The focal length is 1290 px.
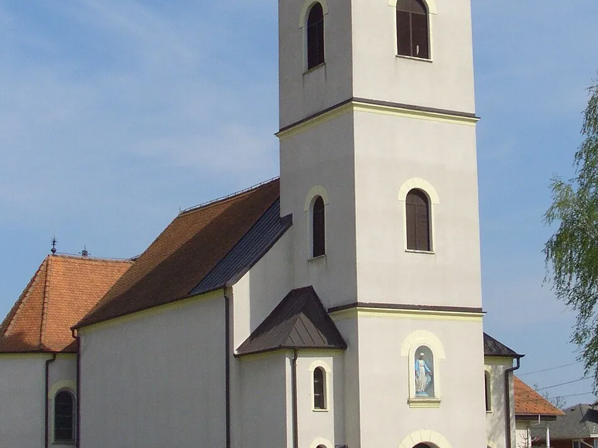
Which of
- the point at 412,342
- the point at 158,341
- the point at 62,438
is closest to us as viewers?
the point at 412,342

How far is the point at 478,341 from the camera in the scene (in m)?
31.8

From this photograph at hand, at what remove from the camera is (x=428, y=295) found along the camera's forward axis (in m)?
31.5

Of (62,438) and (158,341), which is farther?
(62,438)

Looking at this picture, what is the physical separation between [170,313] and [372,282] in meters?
7.51

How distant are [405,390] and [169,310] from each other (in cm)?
833

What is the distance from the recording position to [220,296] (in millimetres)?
32697

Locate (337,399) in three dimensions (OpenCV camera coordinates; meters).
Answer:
(0.92, 4.17, 30.58)

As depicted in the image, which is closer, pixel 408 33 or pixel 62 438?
pixel 408 33

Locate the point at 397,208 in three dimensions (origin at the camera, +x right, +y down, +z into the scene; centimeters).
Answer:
(241, -37, 3158)

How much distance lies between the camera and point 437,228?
105 feet

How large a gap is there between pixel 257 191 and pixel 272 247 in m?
5.74

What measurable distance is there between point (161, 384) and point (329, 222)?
7.65 meters

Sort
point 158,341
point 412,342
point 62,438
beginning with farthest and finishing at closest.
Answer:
point 62,438, point 158,341, point 412,342

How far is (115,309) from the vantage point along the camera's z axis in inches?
1581

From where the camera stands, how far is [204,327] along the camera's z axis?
33.9m

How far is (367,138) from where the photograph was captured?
104ft

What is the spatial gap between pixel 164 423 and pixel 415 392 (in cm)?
828

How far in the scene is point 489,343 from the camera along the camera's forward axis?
114 feet

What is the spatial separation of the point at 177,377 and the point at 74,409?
10336mm

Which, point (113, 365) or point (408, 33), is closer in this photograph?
point (408, 33)

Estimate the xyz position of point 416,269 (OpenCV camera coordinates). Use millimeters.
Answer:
(2894, 1116, 31593)

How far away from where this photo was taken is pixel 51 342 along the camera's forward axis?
1770 inches
